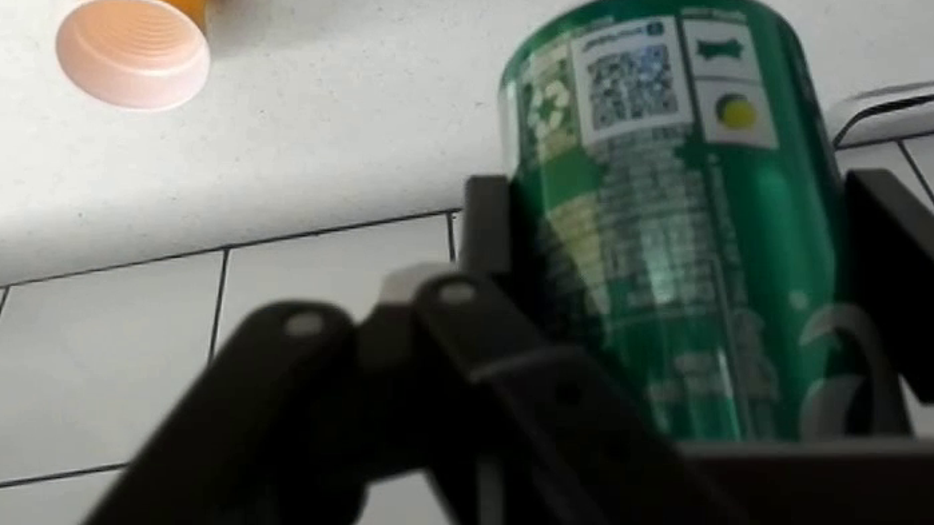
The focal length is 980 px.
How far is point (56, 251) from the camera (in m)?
0.860
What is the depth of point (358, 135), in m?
0.804
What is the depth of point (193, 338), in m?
0.808
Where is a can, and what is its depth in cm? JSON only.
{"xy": [680, 214], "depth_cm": 13.9}
